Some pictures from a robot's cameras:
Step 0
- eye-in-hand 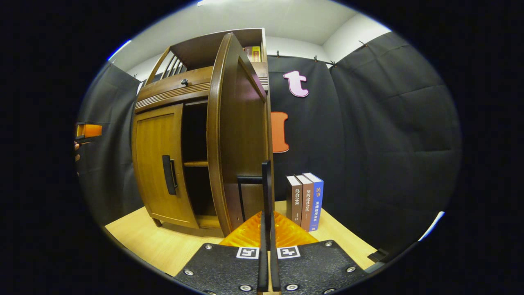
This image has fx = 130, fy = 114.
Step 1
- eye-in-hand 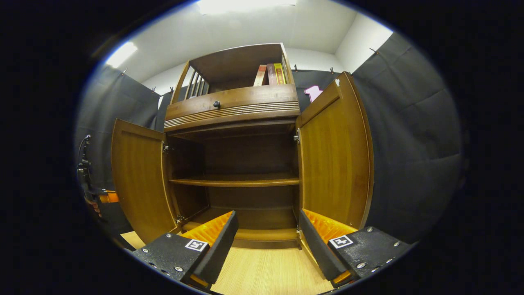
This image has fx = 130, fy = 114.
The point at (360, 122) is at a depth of 12.6 centimeters.
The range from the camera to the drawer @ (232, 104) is 42.9 centimeters.
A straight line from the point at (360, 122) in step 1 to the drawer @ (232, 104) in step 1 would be 40.5 centimeters long.
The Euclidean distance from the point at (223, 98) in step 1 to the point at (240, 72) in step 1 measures 51.6 centimeters.
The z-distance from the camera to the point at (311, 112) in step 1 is 28.1 centimeters.
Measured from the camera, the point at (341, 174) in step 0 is 85.4 centimeters away.
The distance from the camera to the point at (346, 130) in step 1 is 16.0 centimeters.
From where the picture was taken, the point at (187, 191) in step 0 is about 37.1 centimeters away.
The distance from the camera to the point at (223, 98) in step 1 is 43.8 centimeters.
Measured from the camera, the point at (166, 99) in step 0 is 33.7 centimeters away.
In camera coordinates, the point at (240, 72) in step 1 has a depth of 76.4 centimeters.
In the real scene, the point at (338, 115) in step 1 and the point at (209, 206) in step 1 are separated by 91.8 centimeters, point to point.
